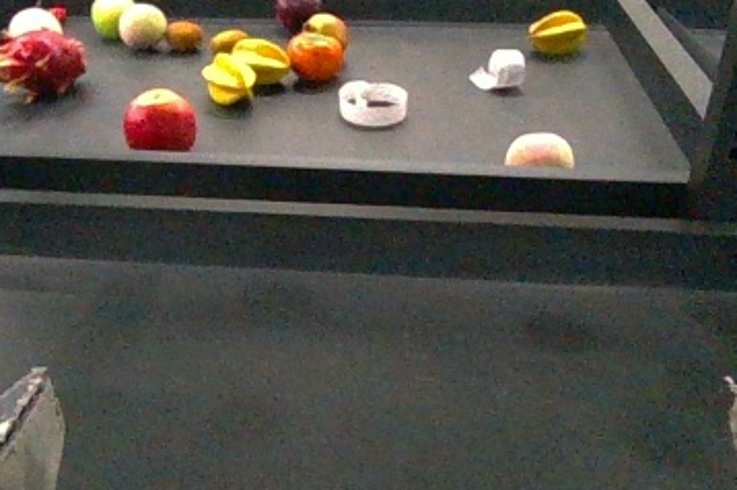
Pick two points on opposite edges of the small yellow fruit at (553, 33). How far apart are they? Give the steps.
Actual size: about 9.0 cm
Edges: (530, 33), (585, 33)
Apparent size = 585 - 530 = 55 px
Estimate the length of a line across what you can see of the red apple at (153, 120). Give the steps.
Actual size: about 9.2 cm
Edges: (124, 120), (196, 120)
Apparent size = 196 - 124 = 72 px
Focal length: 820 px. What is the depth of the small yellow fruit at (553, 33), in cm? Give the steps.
Depth = focal length * actual size / apparent size = 820 * 9.0 / 55 = 134.2 cm
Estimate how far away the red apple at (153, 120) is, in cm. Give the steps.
Depth = focal length * actual size / apparent size = 820 * 9.2 / 72 = 104.8 cm
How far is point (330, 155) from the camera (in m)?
1.063
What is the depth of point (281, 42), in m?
1.432
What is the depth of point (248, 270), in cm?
84.2
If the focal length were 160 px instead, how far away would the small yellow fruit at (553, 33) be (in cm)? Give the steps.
Depth = focal length * actual size / apparent size = 160 * 9.0 / 55 = 26.2 cm
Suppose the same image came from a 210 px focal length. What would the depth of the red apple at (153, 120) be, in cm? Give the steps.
Depth = focal length * actual size / apparent size = 210 * 9.2 / 72 = 26.8 cm
